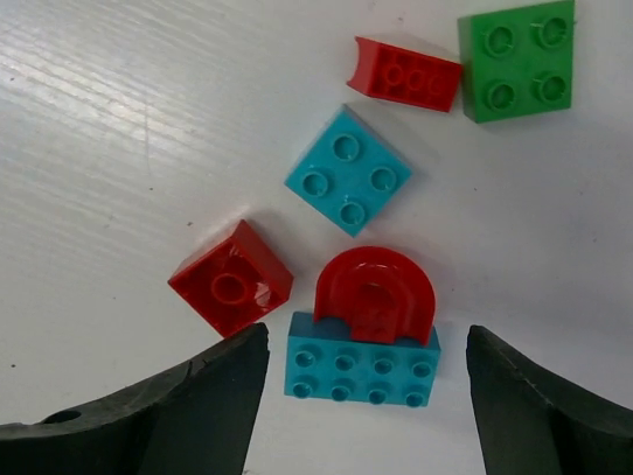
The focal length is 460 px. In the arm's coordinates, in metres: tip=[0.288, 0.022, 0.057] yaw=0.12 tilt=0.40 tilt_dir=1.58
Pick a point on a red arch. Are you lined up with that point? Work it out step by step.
Red arch: at (374, 288)
Spot straight below the gripper: (364, 280)
Gap right in the image ≈ 0.004 m
Gap up in the image ≈ -0.003 m
Image right, in the arm's axes = (cos(yaw), sin(yaw)) = (cos(0.12), sin(0.12)) = (0.993, 0.120)
Image up, in the arm's axes = (-sin(yaw), cos(yaw)) = (-0.120, 0.993)
Move = gap right × image right + gap up × image up = 0.004 × (0.993, 0.120) + (-0.003) × (-0.120, 0.993) = (0.004, -0.002) m
New position = tip + move = (0.288, 0.022) + (0.004, -0.002) = (0.292, 0.020) m
Length of the move = √(0.004² + (-0.002)²) = 0.004 m
Lined up (within 0.02 m)? 0.004 < 0.02, so yes
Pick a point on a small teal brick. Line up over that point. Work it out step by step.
Small teal brick: at (329, 367)
Spot straight below the gripper: (364, 280)
Gap right in the image ≈ -0.015 m
Gap up in the image ≈ -0.036 m
Image right, in the arm's axes = (cos(yaw), sin(yaw)) = (cos(0.12), sin(0.12)) = (0.993, 0.120)
Image up, in the arm's axes = (-sin(yaw), cos(yaw)) = (-0.120, 0.993)
Move = gap right × image right + gap up × image up = -0.015 × (0.993, 0.120) + (-0.036) × (-0.120, 0.993) = (-0.011, -0.038) m
New position = tip + move = (0.288, 0.022) + (-0.011, -0.038) = (0.277, -0.016) m
Length of the move = √((-0.011)² + (-0.038)²) = 0.040 m
Lined up before moving (within 0.02 m)? 0.040 ≥ 0.02, so no
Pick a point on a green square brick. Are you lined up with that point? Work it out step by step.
Green square brick: at (516, 51)
Spot straight below the gripper: (364, 280)
Gap right in the image ≈ 0.048 m
Gap up in the image ≈ 0.083 m
Image right, in the arm's axes = (cos(yaw), sin(yaw)) = (cos(0.12), sin(0.12)) = (0.993, 0.120)
Image up, in the arm's axes = (-sin(yaw), cos(yaw)) = (-0.120, 0.993)
Move = gap right × image right + gap up × image up = 0.048 × (0.993, 0.120) + 0.083 × (-0.120, 0.993) = (0.038, 0.088) m
New position = tip + move = (0.288, 0.022) + (0.038, 0.088) = (0.326, 0.110) m
Length of the move = √(0.038² + 0.088²) = 0.096 m
Lined up (within 0.02 m)? 0.096 ≥ 0.02, so no
